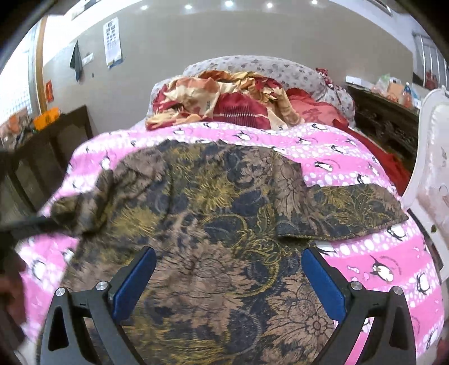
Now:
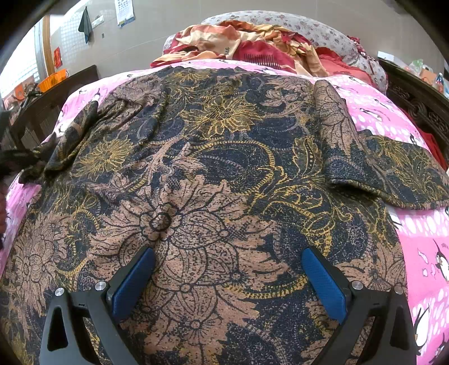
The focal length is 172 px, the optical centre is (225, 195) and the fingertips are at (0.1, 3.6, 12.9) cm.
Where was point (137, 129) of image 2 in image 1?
[154, 201]
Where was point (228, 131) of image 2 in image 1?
[218, 208]
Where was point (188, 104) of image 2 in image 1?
[188, 183]
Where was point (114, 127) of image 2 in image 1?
[133, 196]
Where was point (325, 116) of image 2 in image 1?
[278, 191]
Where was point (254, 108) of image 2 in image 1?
[233, 187]
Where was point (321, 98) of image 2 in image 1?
[277, 176]
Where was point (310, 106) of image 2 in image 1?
[271, 178]
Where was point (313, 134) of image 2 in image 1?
[272, 202]
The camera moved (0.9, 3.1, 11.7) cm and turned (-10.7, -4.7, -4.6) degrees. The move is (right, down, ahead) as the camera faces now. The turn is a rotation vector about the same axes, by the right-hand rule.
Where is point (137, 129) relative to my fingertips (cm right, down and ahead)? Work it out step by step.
Match in image 1: (154, 201)
Lens distortion: too large to triangulate
Estimated depth ~ 18.9 cm
Right of the camera ~ -11.4 cm
Down from the camera ~ -8.6 cm
Offset = (right, down, depth) - fingertips = (-11.4, -8.6, 18.9) - (0.1, 3.6, 12.9) = (-11.5, -12.2, 6.0) cm
Would the fingertips close on that exact spot? no
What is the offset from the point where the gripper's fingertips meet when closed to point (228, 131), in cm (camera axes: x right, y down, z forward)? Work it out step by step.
Match in image 1: (218, 208)
Lens distortion: small
Corrected for the turn = (218, 208) rotated by (10.7, 4.7, 4.6) degrees = (232, 176)
Shift in y = 176 - 131 = 45 px
Pixels from centre = 176 - 195 = -19 px
Depth = (focal length * move down - pixels from centre * move ahead) / shift = (172 * 3.1 - (-19) * 11.7) / 45 = (533.2 - (-222.3)) / 45 = 755.5 / 45 = 16.8 cm
Right of the camera ~ 0.3 cm
Down from the camera ~ -6.5 cm
Offset = (right, down, depth) - fingertips = (0.3, -6.5, 16.8) - (0.1, 3.6, 12.9) = (0.2, -10.1, 3.9) cm
Would the fingertips close on that exact spot? no
